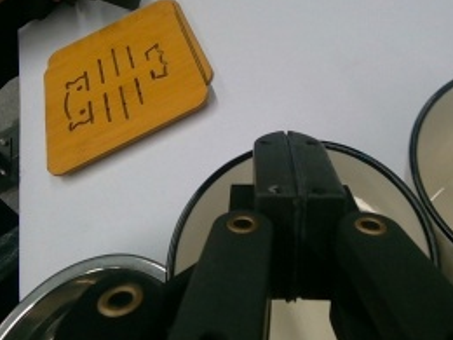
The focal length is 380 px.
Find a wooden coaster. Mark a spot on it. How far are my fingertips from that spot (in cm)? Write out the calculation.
Where the fingertips would meet: pixel (277, 156), depth ≈ 11.2 cm
Wooden coaster: pixel (128, 77), depth ≈ 33.4 cm
Forward = object depth − fingertip depth = 33.4 − 11.2 = 22.2 cm
Right of the fingertips ≈ -11.4 cm
Down from the fingertips ≈ -5.6 cm
Total distance = √(forward² + right² + down²) = √(22.2² + (-11.4)² + (-5.6)²) = 25.6 cm
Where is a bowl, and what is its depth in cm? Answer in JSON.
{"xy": [300, 318], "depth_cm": 19.4}
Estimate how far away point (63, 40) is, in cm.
41.5
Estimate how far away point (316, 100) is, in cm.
27.3
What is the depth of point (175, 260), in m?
0.133
